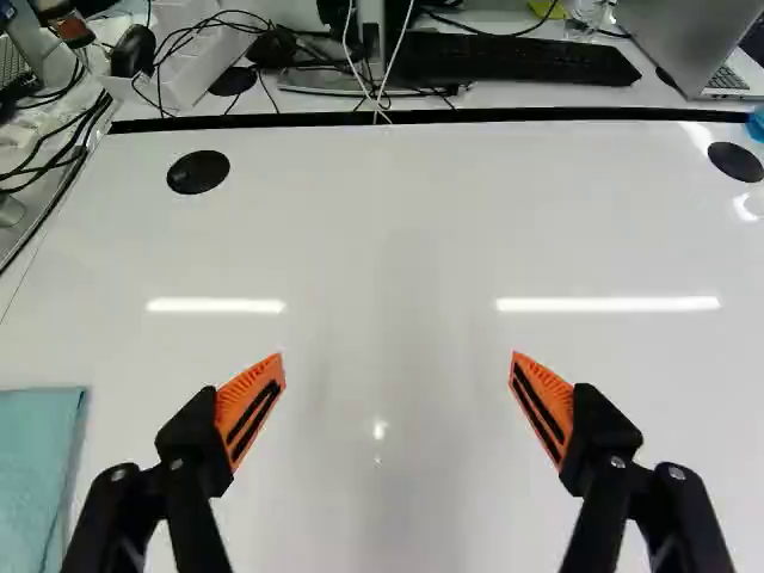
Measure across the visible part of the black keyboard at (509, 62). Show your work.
True size ≈ 42.1 cm
Opposite edges: (396, 57), (636, 68)
Size in the image = √((636 - 396)² + (68 - 57)²) = 240 px
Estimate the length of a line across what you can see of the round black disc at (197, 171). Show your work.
True size ≈ 8.7 cm
Opposite edges: (169, 186), (226, 158)
Size in the image = √((226 - 169)² + (186 - 158)²) = 64 px
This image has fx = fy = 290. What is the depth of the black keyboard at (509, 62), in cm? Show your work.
Distance from the camera = focal length · true size / size in the image = 290 · 42.1 / 240 = 50.9 cm
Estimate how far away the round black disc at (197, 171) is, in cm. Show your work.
Distance from the camera = focal length · true size / size in the image = 290 · 8.7 / 64 = 39.4 cm
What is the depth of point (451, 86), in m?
0.48
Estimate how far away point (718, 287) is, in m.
0.33
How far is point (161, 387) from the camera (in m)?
0.28
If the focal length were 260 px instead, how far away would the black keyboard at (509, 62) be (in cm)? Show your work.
Distance from the camera = focal length · true size / size in the image = 260 · 42.1 / 240 = 45.6 cm
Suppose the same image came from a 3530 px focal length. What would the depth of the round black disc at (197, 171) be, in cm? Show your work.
Distance from the camera = focal length · true size / size in the image = 3530 · 8.7 / 64 = 479.9 cm
